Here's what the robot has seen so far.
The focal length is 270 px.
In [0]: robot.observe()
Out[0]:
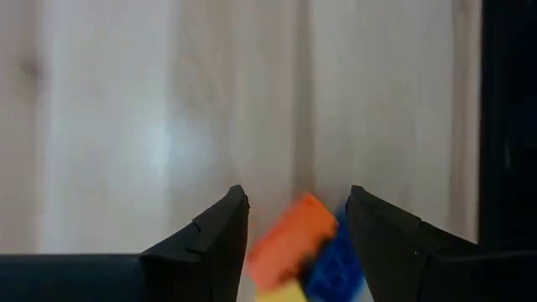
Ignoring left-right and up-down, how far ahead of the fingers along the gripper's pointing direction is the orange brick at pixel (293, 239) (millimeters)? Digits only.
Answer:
42
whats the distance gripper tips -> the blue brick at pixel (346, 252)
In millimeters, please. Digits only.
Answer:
87
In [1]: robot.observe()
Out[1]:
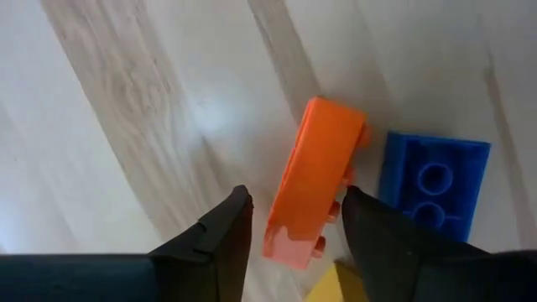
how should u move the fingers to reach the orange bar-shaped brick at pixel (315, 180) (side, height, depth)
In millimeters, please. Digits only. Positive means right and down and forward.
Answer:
(+6, -11, -4)
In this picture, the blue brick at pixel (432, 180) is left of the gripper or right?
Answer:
right
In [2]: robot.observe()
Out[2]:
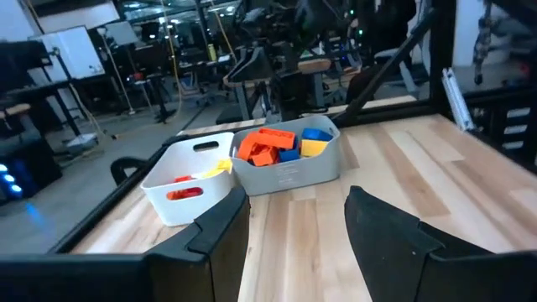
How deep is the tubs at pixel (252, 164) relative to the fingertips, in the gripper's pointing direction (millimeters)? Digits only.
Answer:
341
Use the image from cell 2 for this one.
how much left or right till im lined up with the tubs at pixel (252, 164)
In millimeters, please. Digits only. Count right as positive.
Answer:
-44
